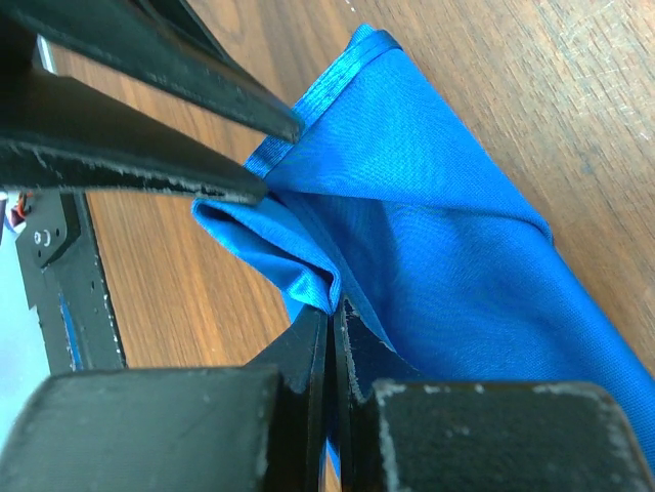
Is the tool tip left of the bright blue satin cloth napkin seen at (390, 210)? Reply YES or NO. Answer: YES
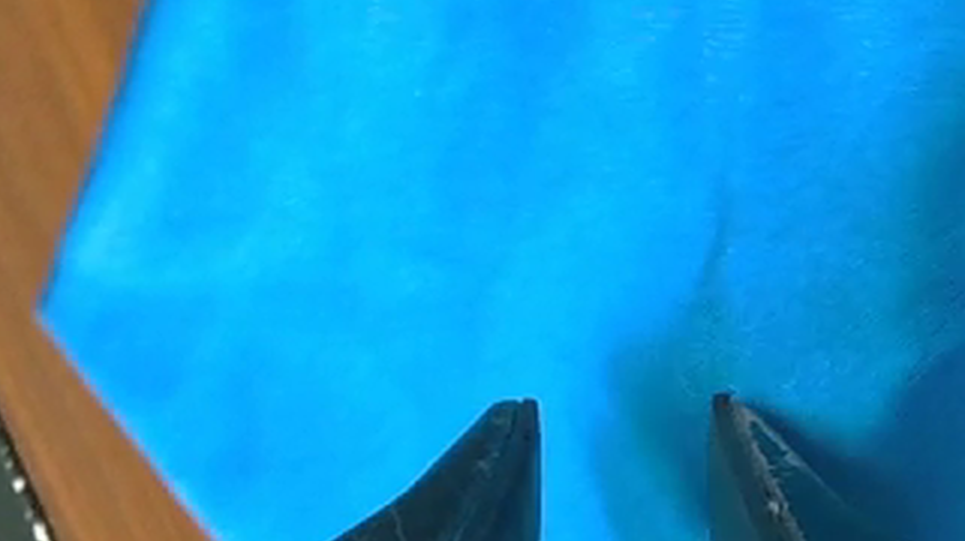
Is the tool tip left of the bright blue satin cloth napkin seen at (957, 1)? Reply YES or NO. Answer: YES
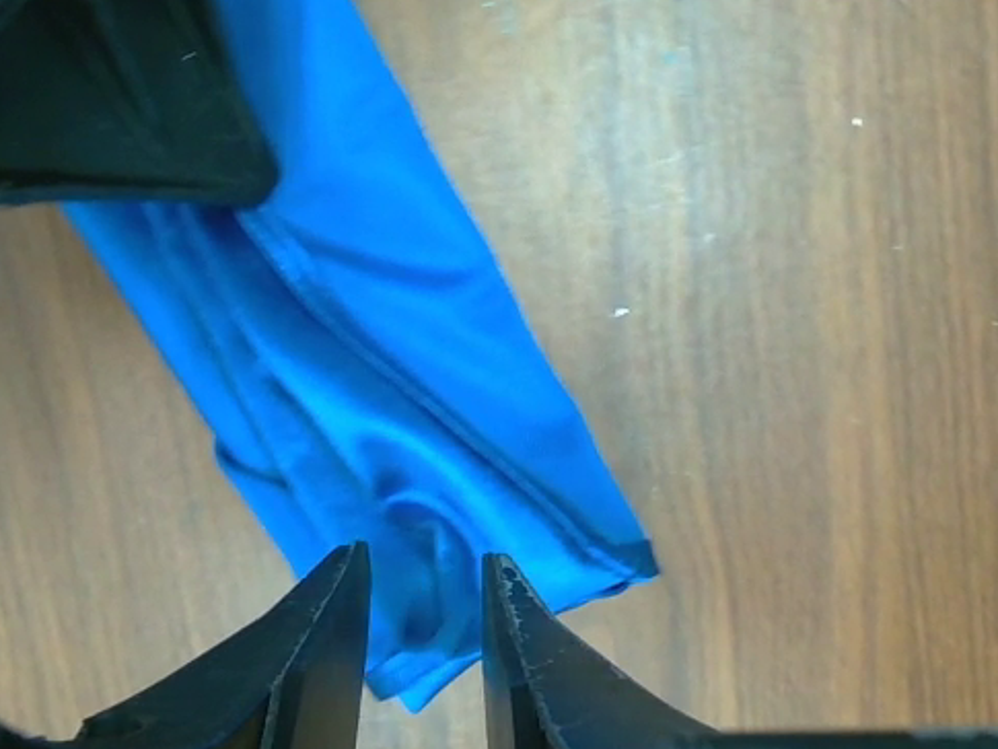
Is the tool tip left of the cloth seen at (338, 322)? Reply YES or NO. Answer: NO
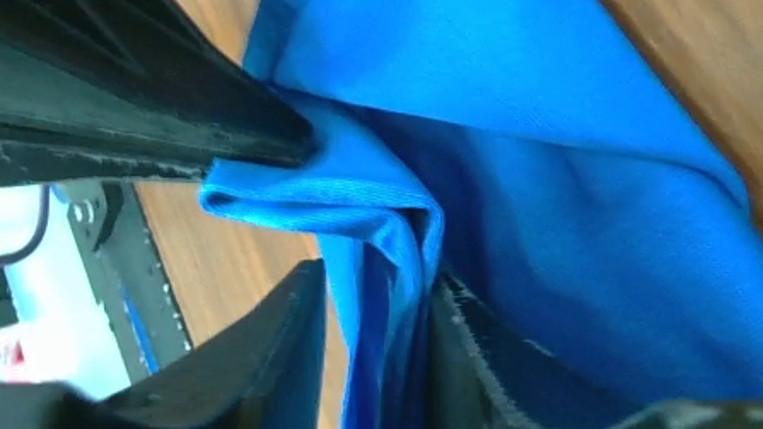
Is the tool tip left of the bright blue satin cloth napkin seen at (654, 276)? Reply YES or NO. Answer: YES
